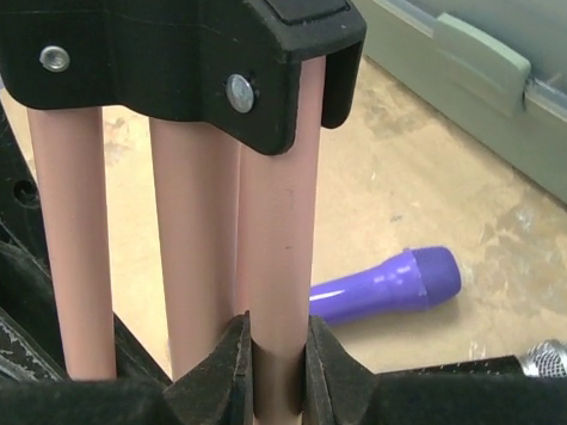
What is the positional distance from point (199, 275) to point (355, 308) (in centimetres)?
29.3

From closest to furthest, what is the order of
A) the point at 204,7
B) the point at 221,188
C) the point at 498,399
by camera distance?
1. the point at 498,399
2. the point at 204,7
3. the point at 221,188

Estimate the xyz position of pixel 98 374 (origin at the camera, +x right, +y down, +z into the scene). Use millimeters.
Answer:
(-49, 43, 139)

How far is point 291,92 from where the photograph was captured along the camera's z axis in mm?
80

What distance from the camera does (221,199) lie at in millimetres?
114

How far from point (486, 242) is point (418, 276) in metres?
0.091

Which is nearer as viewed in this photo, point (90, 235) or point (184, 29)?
point (184, 29)

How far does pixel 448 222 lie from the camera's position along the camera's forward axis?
457 mm

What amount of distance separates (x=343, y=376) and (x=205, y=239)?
0.147ft

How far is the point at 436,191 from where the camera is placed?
0.477 m

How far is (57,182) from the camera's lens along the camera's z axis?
0.107 metres

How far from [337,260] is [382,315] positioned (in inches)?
2.55

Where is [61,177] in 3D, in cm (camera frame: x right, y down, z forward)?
(-4.5, -0.7, 10.6)

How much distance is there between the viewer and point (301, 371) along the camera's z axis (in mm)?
119

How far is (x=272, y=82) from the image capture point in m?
0.079

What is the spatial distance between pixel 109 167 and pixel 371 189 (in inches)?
11.77

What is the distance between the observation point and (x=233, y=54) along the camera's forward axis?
8.2cm

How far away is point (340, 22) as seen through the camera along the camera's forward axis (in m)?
0.083

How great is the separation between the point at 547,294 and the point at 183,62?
15.59 inches

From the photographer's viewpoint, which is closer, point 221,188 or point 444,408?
point 444,408

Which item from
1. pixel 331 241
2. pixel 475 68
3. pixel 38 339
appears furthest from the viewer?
pixel 331 241

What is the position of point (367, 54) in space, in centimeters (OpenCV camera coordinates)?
(9.6, -18.1, 58.7)

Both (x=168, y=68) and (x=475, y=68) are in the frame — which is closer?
(x=168, y=68)
